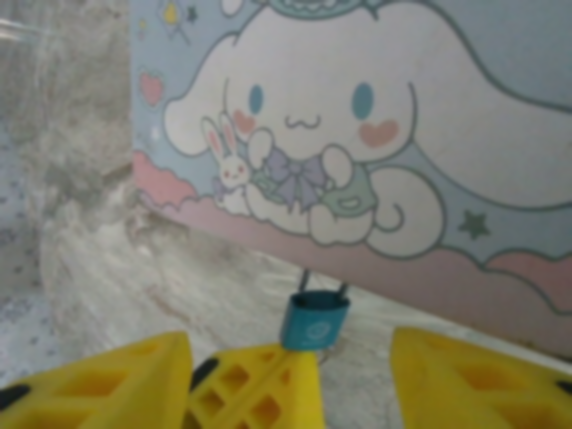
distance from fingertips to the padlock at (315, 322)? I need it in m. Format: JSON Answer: {"answer_m": 0.039}
